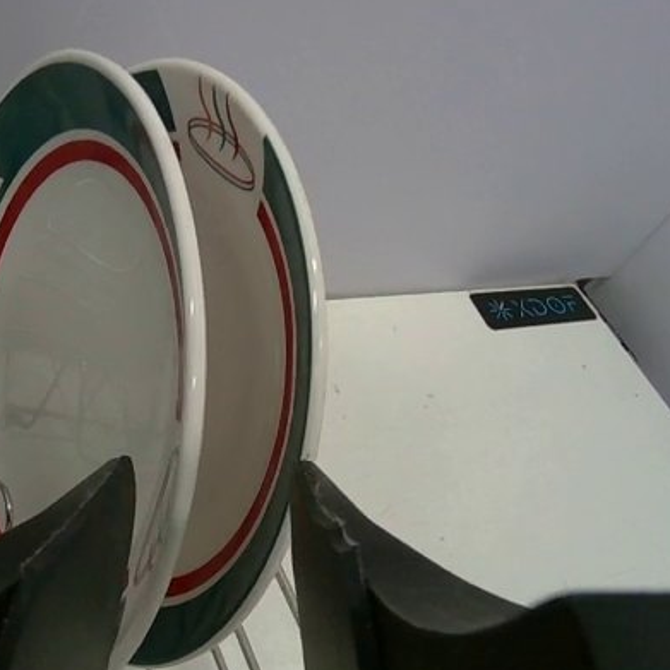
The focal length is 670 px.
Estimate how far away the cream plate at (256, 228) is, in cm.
17.4
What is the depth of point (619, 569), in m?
0.378
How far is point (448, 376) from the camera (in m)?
0.429
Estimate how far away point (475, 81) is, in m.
0.336
